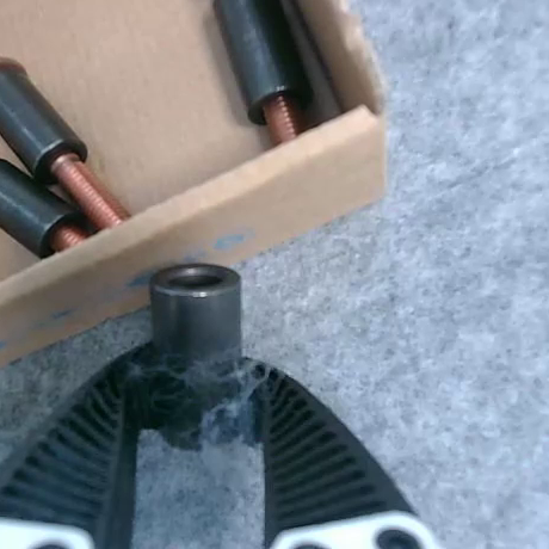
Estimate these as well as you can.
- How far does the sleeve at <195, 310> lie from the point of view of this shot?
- About 4.1 in from the camera.
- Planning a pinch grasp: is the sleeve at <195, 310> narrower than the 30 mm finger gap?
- Yes
